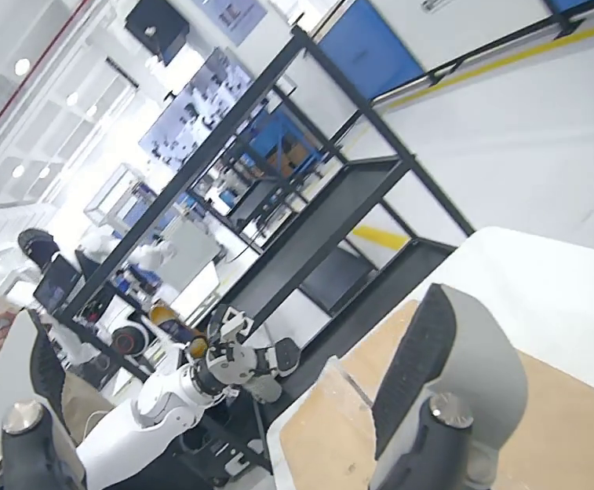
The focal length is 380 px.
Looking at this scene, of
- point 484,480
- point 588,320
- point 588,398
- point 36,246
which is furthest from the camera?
point 36,246

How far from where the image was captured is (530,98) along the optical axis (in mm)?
2216

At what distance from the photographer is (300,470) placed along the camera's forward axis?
0.391 m

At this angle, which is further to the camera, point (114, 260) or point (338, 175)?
point (338, 175)

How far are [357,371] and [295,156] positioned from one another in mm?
3184

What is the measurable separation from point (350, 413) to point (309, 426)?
0.200ft

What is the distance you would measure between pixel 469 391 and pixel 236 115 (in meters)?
0.736

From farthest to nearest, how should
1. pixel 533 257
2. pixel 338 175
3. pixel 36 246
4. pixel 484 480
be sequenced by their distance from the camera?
1. pixel 36 246
2. pixel 338 175
3. pixel 533 257
4. pixel 484 480

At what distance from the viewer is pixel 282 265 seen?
947mm

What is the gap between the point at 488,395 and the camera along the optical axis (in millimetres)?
81

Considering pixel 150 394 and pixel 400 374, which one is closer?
pixel 400 374

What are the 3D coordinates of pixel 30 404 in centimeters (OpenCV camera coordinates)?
(-5.5, 3.3, 7.0)

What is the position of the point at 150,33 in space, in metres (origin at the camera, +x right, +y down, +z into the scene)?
(-1.445, -2.073, 3.634)

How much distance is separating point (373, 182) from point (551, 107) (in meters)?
1.650

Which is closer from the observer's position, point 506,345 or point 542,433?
point 506,345

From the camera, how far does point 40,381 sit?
8.1 centimetres

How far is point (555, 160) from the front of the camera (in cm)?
170.9

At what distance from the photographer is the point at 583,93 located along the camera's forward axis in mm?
1897

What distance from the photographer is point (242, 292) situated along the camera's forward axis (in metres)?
1.036

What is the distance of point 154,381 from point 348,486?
362 millimetres

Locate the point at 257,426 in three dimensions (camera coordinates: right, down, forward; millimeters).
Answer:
(-118, 541, 1085)

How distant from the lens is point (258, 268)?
1058mm
